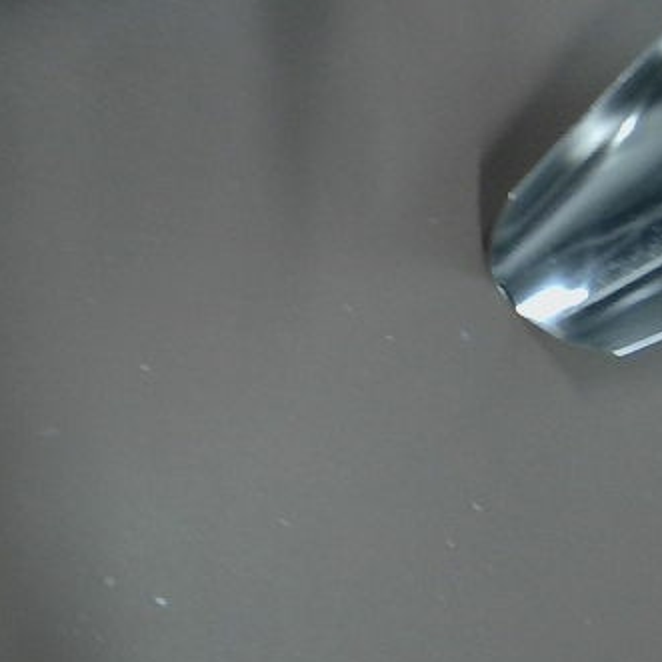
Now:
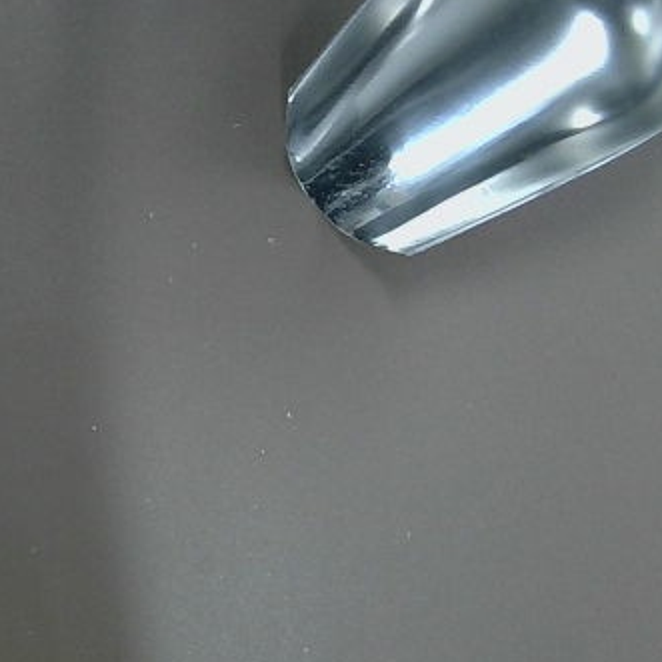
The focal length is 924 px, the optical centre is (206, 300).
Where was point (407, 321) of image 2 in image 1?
[590, 415]
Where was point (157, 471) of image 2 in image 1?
[345, 566]
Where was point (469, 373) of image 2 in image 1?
[647, 466]
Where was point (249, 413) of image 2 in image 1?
[437, 506]
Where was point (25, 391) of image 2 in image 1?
[215, 485]
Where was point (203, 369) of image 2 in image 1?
[394, 462]
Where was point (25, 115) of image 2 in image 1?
[224, 205]
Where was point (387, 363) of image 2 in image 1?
[571, 456]
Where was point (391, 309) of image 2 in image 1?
[576, 403]
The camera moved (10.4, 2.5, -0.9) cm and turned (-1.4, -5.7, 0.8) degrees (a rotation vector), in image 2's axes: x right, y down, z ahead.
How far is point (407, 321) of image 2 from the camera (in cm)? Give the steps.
In image 1: (590, 415)
Lens distortion: small
Without the rotation = (590, 415) rotated by (1.4, 5.7, -0.8) degrees = (703, 391)
Shift in x = 703 − 407 = 296 px
Pixels from centre = 703 − 206 = 497 px
Depth = (focal length × move right − pixels from centre × move ahead) ÷ shift = (924 × 10.4 − 497 × (-0.9)) ÷ 296 = (9609.6 − (-447.3)) ÷ 296 = 10056.9 ÷ 296 = 34.0 cm
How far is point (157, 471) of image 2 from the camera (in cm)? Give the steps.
In image 1: (345, 566)
Lens distortion: small
Without the rotation = (345, 566) rotated by (1.4, 5.7, -0.8) degrees = (443, 544)
Shift in x = 443 − 157 = 286 px
Pixels from centre = 443 − 206 = 237 px
Depth = (focal length × move right − pixels from centre × move ahead) ÷ shift = (924 × 10.4 − 237 × (-0.9)) ÷ 286 = (9609.6 − (-213.3)) ÷ 286 = 9822.9 ÷ 286 = 34.3 cm
